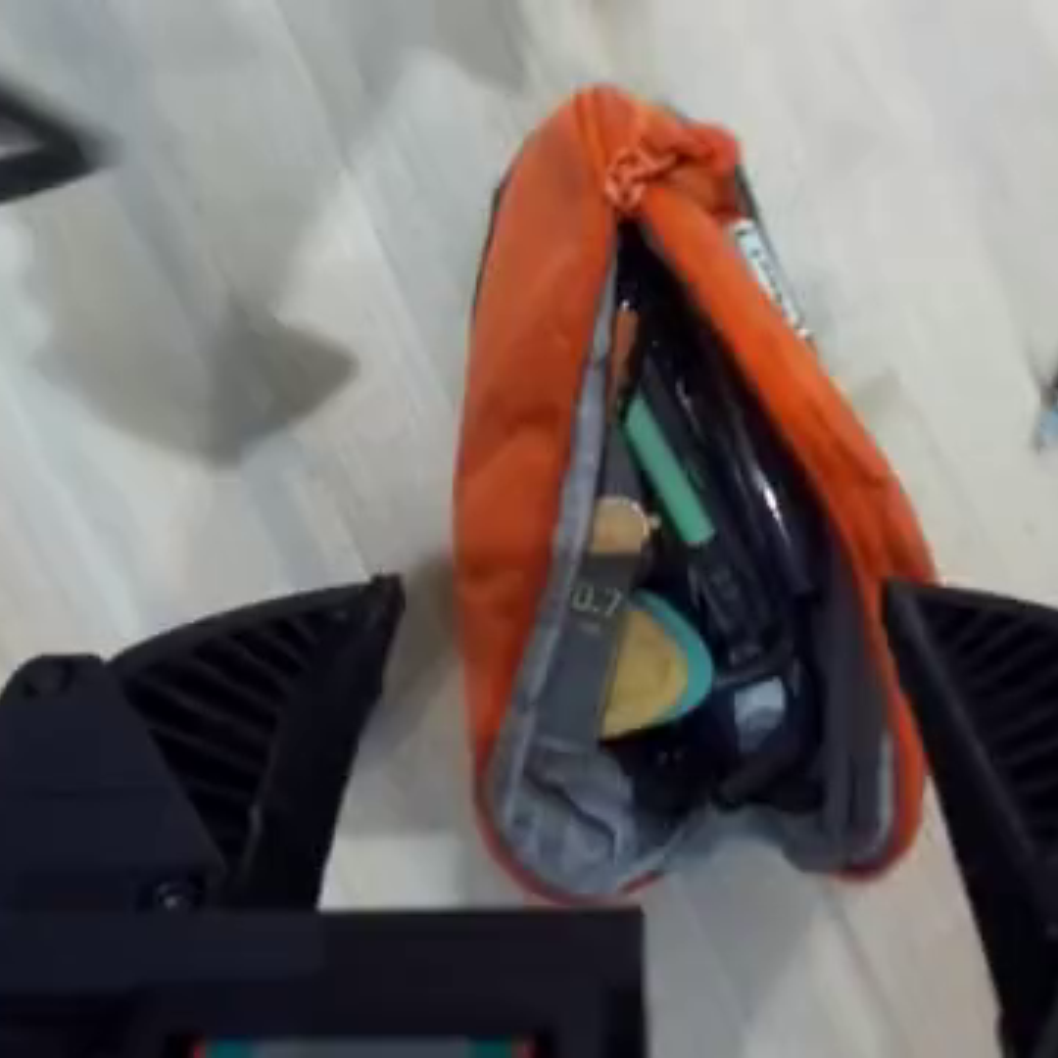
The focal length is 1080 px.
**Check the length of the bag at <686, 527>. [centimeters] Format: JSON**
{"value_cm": 20.4}

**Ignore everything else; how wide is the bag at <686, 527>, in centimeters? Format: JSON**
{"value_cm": 11.5}

